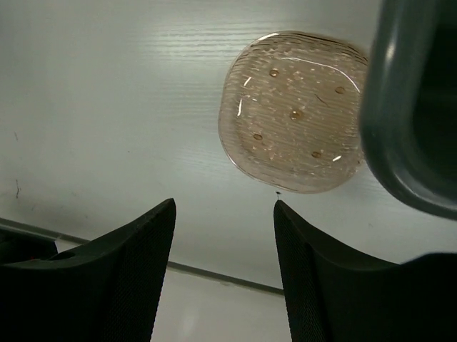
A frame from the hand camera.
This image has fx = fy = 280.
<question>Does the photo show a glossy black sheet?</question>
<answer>no</answer>
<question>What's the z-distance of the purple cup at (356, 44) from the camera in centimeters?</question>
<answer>purple cup not visible</answer>
